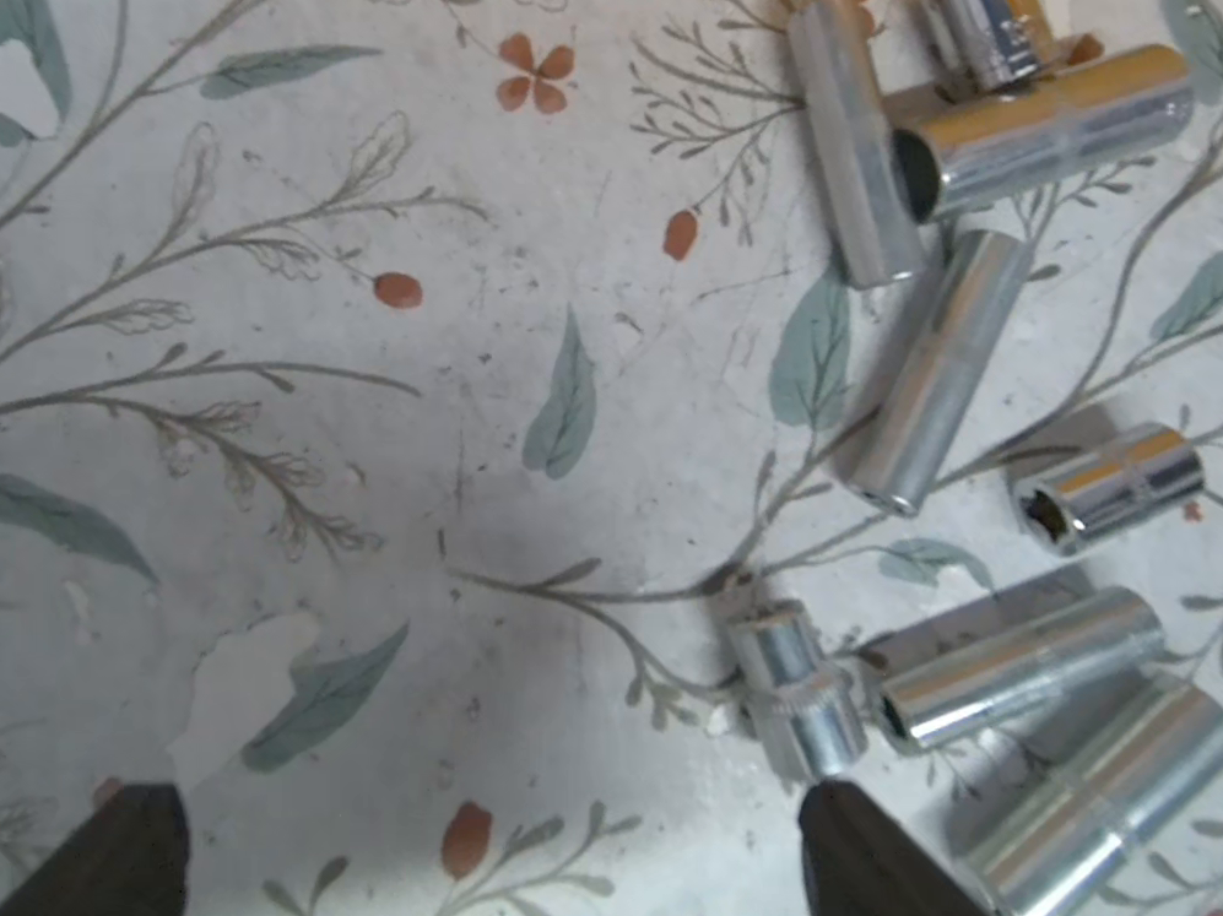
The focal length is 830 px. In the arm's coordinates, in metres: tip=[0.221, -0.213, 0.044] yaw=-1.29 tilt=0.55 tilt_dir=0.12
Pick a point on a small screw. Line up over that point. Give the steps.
Small screw: at (794, 698)
Spot straight below the gripper: (493, 711)
Offset right in the picture ~ 0.048 m
Offset up in the picture ~ 0.003 m
Picture right, in the arm's axes = (cos(yaw), sin(yaw)) = (cos(-1.29), sin(-1.29)) = (0.277, -0.961)
Picture up, in the arm's axes = (-sin(yaw), cos(yaw)) = (0.961, 0.277)
Move = offset right * picture right + offset up * picture up = 0.048 * (0.277, -0.961) + 0.003 * (0.961, 0.277) = (0.016, -0.045) m
Target = tip + move = (0.221, -0.213) + (0.016, -0.045) = (0.237, -0.258) m
Length of the move = sqrt(0.016**2 + (-0.045)**2) = 0.048 m
Already lined up (within 0.02 m)? 0.048 >= 0.02, so no
